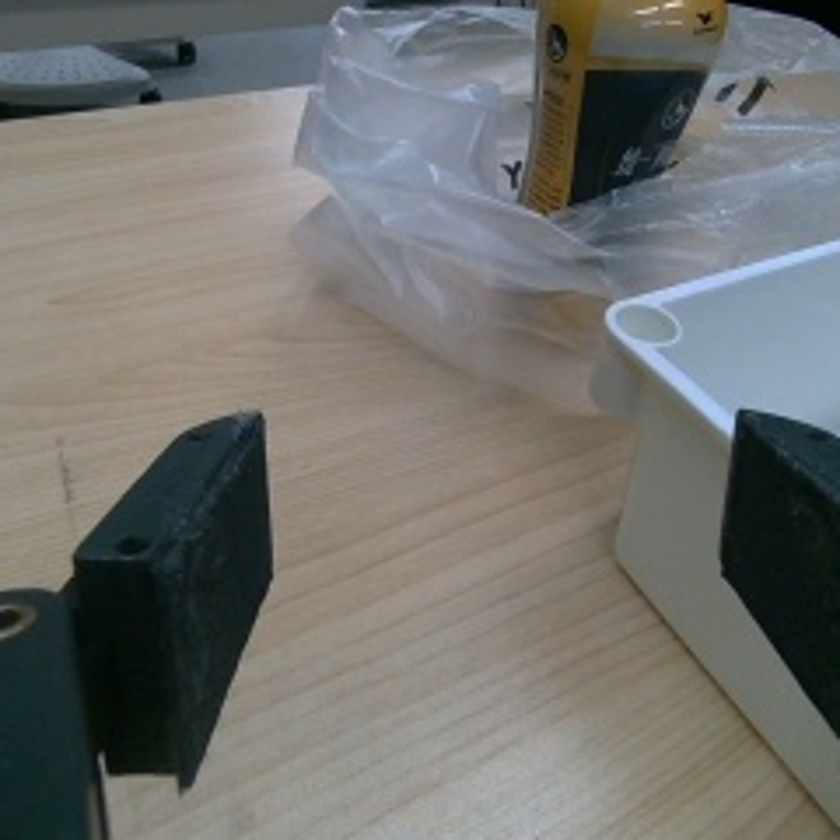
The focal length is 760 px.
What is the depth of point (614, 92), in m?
0.233
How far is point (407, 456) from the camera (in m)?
0.259
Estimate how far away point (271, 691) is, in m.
0.197
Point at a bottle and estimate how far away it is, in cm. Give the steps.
Pixel: (628, 50)
Endpoints: (538, 97), (688, 112)
Size in the image = sqrt((688 - 538)^2 + (112 - 97)^2) = 151 px
Actual size ≈ 4.8 cm
Depth = focal length * actual size / size in the image = 760 * 4.8 / 151 = 24.2 cm
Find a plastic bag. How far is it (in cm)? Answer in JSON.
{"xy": [834, 145], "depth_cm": 23.0}
